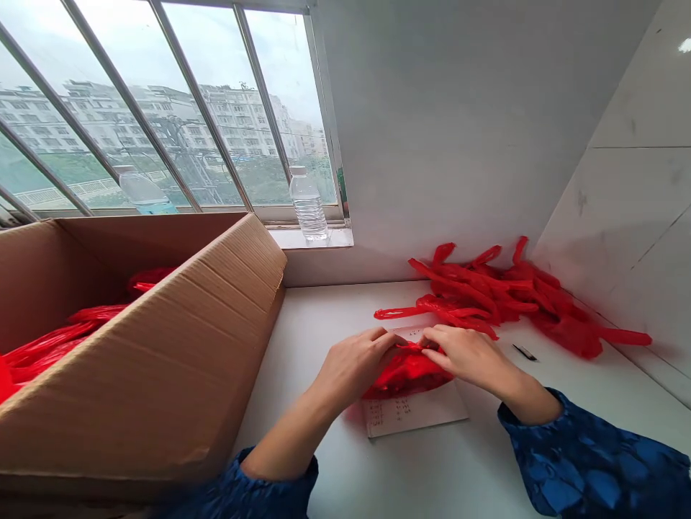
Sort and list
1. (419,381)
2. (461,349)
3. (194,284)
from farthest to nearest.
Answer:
(419,381)
(194,284)
(461,349)

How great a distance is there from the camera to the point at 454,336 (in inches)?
10.66

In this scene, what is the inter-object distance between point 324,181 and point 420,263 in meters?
0.449

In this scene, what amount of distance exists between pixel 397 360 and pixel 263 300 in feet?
0.801

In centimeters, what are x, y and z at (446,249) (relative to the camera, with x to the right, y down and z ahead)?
(27.2, -3.7, 57.1)

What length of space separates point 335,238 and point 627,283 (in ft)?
2.197

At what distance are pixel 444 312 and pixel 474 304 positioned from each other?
0.426ft

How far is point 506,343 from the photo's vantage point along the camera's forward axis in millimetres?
397

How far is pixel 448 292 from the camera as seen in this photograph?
0.522 m

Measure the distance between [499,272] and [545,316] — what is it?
0.679 ft

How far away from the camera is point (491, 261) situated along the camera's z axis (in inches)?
23.44

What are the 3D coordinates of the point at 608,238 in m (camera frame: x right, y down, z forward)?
(0.529, -0.056, 0.346)

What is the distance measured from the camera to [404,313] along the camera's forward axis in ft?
1.562

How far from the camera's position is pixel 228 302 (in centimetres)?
34.1

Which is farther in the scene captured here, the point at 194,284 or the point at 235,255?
the point at 235,255

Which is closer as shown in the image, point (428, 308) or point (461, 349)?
point (461, 349)

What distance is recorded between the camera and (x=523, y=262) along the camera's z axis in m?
0.505

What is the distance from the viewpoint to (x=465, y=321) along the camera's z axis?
15.48 inches

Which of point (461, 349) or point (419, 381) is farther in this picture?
point (419, 381)

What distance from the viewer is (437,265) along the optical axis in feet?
1.861

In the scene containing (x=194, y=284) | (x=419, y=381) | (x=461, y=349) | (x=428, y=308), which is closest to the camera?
(x=461, y=349)

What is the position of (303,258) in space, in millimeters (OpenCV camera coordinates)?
(-106, -5, 662)

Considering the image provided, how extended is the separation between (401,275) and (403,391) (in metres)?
0.374
